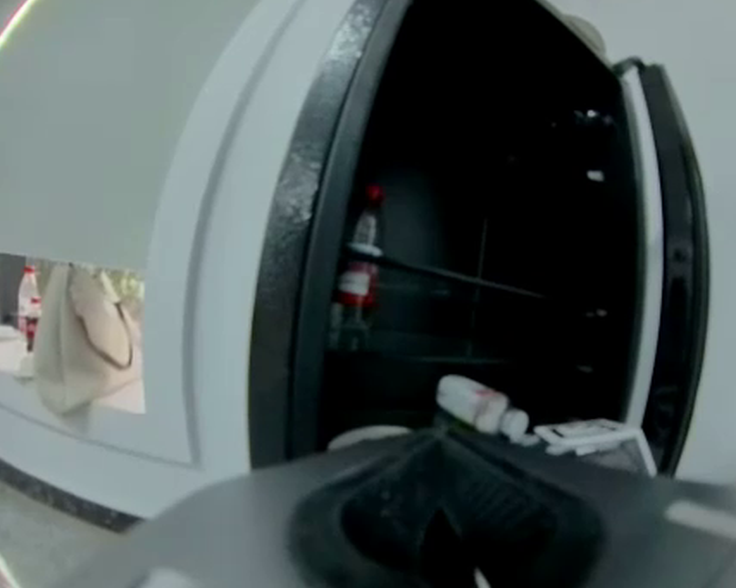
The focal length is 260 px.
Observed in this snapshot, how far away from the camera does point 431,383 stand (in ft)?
1.483

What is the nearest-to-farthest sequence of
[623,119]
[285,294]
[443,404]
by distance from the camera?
1. [285,294]
2. [623,119]
3. [443,404]

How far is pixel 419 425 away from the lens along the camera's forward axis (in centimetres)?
43.0

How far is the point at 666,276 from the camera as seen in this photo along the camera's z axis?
16.3 cm

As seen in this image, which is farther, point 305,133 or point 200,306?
point 200,306

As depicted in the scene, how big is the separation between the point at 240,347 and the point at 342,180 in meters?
0.437

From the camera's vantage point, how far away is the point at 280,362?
0.386 ft

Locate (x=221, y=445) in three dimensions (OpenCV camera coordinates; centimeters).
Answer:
(-30.2, 28.8, 46.0)

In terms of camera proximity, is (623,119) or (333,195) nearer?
(333,195)

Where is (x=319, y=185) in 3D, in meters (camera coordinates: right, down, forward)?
(-0.024, -0.050, 0.119)

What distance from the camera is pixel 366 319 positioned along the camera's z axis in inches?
15.88

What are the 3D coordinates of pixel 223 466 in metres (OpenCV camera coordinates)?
(-0.310, 0.336, 0.459)

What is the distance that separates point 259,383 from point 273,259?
5.6cm

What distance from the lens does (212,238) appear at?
0.465m

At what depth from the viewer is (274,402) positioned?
0.384 feet

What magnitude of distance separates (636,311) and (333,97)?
34.3 centimetres

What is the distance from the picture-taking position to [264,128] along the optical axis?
0.477 meters

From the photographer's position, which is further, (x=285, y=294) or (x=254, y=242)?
(x=254, y=242)

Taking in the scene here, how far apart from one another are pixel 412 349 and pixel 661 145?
1.594 ft

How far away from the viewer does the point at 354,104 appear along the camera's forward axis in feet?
0.401

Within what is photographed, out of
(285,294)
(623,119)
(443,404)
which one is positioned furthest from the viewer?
(443,404)

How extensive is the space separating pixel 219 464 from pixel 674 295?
0.777 metres

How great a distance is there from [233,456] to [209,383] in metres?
0.152
